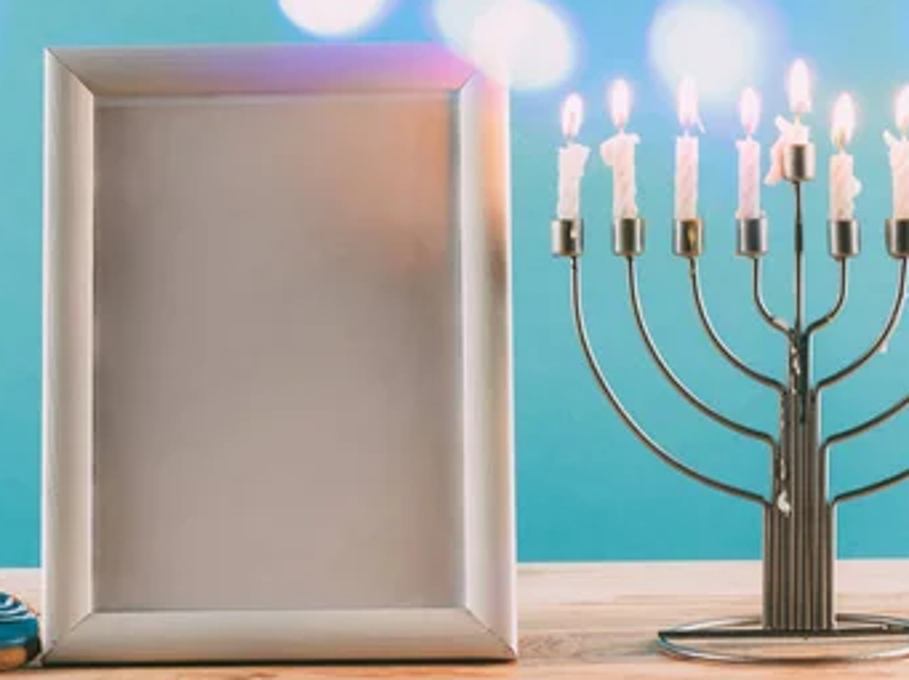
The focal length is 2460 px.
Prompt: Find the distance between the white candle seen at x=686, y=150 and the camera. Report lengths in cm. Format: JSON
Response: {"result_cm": 87.0}

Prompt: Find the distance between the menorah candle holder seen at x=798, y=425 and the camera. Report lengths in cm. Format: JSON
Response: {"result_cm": 86.4}

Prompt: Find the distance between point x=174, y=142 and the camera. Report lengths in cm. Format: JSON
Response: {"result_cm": 85.1}

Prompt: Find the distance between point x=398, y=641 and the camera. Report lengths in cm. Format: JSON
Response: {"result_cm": 82.2}

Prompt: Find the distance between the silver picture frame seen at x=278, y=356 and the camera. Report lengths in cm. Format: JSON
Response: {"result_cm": 84.5}

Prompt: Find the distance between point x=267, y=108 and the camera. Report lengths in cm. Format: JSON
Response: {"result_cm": 85.2}

